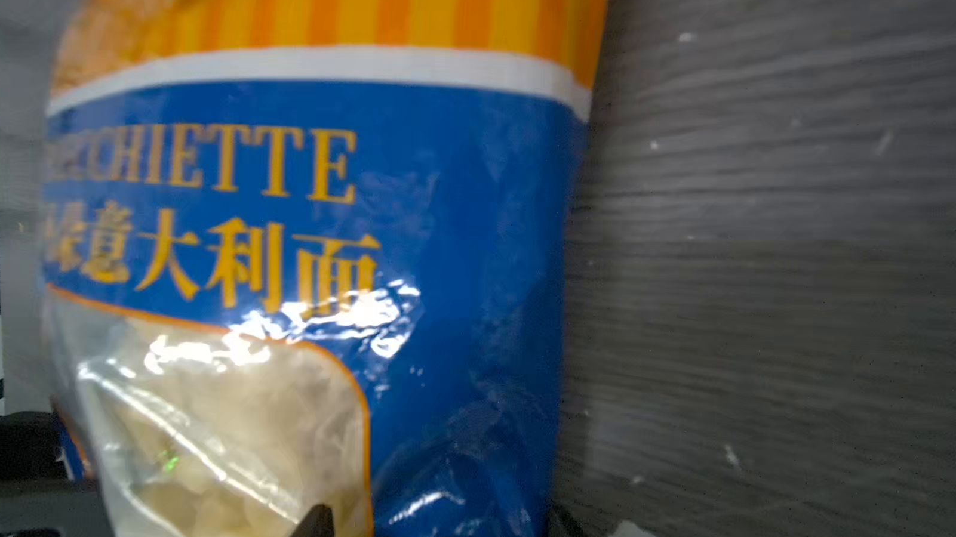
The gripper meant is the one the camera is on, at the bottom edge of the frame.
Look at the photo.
> what's the in-plane offset to the bag at (330, 246) from the tool tip's line
In metres, please.
left: 0.021 m, then up: 0.061 m
> i need the depth for the bag at (330, 246)
In metres, please.
0.077 m
